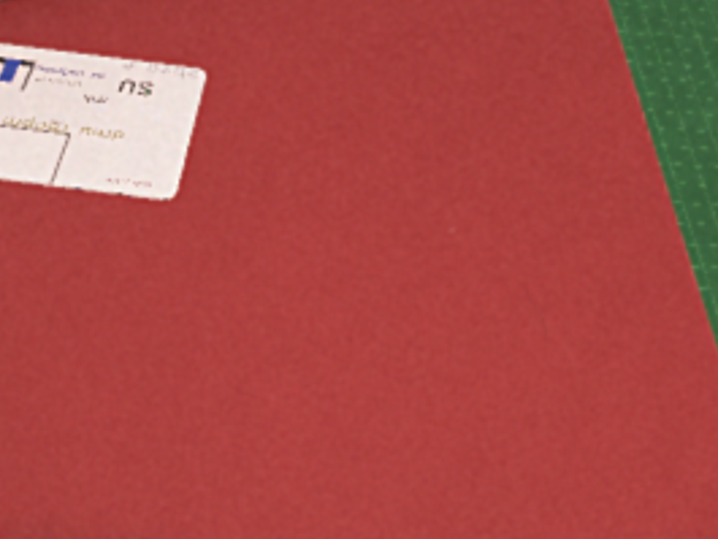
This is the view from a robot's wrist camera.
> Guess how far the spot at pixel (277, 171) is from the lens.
About 28.8 centimetres
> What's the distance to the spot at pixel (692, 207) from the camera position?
About 163.2 centimetres
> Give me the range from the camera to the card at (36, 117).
About 29.0 centimetres
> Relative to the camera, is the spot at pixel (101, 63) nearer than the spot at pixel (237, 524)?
No
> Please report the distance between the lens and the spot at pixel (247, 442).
About 23.2 centimetres
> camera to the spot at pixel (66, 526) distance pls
About 21.4 centimetres
